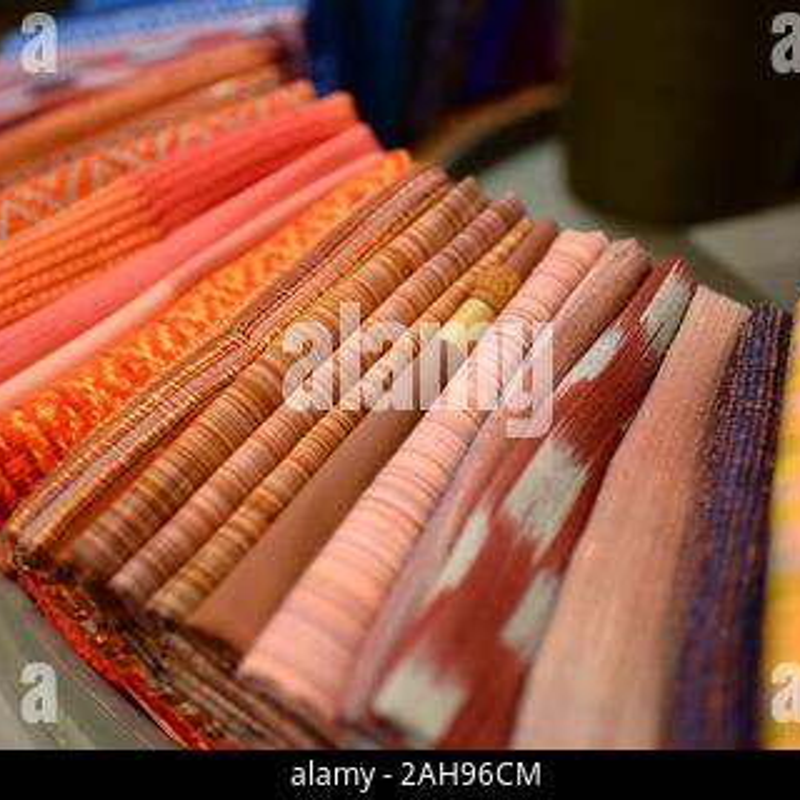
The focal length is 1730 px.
A string stretched from the striped woven textile near [401, 508] to the orange woven fabric near [98, 231] would measure 0.30 metres.
A string stretched from the surface at [698, 478] to the surface at [566, 393] would measure 0.06 metres.
A string stretched from the surface at [583, 618] to the surface at [23, 636] would measure 0.27 metres.
